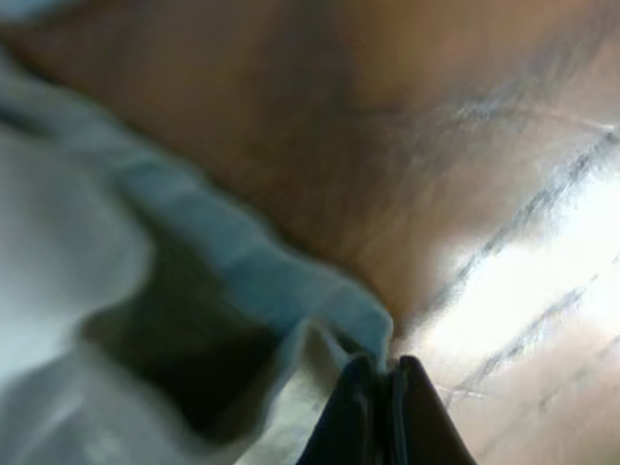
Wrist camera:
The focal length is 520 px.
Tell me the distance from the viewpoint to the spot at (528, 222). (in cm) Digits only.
8.9

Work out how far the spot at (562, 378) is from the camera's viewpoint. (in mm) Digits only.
103

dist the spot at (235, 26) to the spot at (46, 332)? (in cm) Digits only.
7.0

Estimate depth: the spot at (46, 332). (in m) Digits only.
0.109

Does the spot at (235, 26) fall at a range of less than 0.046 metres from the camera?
no

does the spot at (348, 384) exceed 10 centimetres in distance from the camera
no

